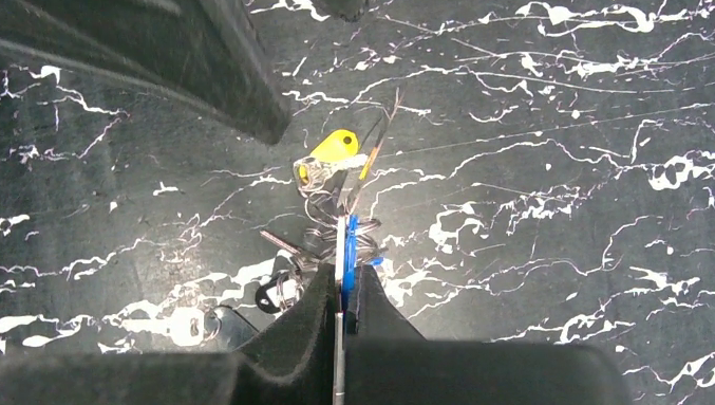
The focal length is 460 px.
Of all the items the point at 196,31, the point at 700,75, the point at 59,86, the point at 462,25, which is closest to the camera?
the point at 196,31

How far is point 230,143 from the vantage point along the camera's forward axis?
322 millimetres

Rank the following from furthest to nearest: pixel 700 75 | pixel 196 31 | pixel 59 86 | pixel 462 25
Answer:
pixel 700 75
pixel 462 25
pixel 59 86
pixel 196 31

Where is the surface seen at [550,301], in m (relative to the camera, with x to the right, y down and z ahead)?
(0.149, 0.076, 0.344)

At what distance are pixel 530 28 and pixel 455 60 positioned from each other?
0.068 meters

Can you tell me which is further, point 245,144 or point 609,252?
point 609,252

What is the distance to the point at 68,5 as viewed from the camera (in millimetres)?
96

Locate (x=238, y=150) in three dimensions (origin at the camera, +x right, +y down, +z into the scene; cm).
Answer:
(-8.3, -3.6, 32.2)

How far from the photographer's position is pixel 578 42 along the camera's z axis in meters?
0.361

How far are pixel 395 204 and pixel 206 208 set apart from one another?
0.132m

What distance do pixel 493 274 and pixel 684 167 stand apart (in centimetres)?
18.8

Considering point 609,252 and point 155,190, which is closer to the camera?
point 155,190

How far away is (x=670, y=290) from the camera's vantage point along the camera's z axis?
14.10 inches

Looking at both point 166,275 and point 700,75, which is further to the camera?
point 700,75

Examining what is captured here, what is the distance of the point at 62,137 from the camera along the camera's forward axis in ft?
1.012

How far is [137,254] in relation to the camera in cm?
30.9

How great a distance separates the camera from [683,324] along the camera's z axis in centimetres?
35.8

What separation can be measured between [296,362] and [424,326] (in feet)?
0.904

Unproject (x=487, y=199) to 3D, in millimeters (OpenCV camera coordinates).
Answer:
(98, -2, 343)

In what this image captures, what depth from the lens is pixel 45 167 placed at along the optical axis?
0.306 metres

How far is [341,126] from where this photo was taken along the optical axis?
33.2 cm

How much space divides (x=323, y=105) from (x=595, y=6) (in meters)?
0.235

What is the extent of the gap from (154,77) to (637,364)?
396 mm
